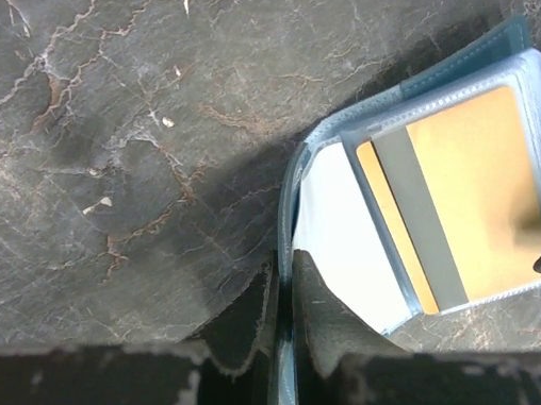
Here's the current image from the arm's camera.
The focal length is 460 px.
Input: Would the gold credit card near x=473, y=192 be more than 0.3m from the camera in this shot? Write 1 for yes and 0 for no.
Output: 0
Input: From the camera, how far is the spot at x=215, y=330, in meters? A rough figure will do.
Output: Around 0.09m.
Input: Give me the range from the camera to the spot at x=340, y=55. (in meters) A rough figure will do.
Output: Around 0.16m.
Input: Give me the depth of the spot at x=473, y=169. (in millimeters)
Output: Around 160mm.
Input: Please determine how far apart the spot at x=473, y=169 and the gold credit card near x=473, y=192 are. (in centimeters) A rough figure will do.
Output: Around 1cm.
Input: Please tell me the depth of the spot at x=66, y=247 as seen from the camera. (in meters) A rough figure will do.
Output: Around 0.15m.
